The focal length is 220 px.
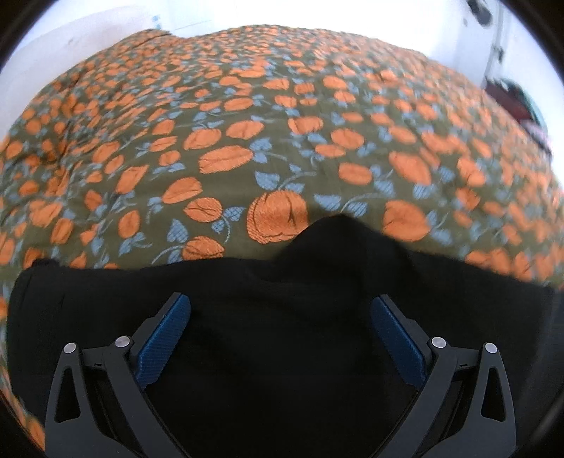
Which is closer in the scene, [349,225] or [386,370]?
[386,370]

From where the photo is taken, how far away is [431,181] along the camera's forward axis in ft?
0.605

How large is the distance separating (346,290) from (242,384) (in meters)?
0.071

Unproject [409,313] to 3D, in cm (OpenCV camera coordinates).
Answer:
(7.1, 4.4, 9.7)

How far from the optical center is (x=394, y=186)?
17.3 cm

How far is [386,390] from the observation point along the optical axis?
0.072m

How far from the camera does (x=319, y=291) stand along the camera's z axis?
0.109 m

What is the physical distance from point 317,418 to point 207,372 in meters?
0.054

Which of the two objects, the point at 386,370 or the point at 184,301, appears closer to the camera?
the point at 386,370

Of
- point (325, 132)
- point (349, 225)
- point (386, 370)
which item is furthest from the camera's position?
point (325, 132)

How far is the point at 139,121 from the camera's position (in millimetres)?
281

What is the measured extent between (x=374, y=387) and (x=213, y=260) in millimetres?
112

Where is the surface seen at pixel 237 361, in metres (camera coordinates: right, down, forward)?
(-0.019, 0.060, 0.088)

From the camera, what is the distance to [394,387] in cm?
7.2

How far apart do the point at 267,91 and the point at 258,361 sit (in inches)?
14.08

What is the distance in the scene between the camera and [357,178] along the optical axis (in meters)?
0.179

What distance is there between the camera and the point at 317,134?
0.226 meters

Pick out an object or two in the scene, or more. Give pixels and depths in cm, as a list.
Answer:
- pants (282, 352): 9.0 cm
